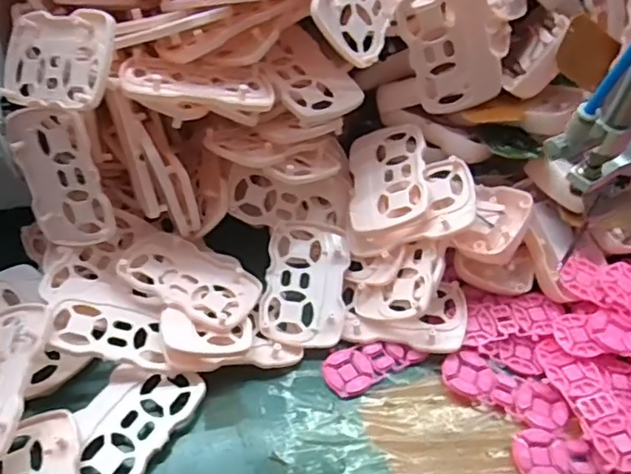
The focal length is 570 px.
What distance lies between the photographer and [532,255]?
0.40 meters

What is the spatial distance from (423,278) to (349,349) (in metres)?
0.07

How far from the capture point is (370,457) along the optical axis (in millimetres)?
325

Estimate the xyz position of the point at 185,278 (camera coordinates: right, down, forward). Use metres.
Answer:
(-0.085, 0.027, 0.366)

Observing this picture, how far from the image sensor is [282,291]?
378 mm

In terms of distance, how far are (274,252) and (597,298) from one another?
8.45 inches

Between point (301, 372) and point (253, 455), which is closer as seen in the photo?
point (253, 455)

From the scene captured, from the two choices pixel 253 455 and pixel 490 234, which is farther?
pixel 490 234

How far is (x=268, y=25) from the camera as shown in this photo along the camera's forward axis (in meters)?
0.35

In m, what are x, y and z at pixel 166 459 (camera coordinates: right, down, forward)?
(-0.084, 0.126, 0.319)

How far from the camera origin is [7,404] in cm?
29.3

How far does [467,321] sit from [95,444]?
0.24 meters

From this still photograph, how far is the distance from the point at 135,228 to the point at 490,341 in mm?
254

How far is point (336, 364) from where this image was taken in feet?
1.18

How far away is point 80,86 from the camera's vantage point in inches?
12.17

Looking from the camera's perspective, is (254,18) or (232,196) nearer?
(254,18)

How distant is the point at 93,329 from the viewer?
33.7cm

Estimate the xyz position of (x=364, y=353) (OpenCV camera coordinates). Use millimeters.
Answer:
(31, 75, 367)

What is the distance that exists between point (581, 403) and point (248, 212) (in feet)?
0.80

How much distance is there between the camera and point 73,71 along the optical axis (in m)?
0.31
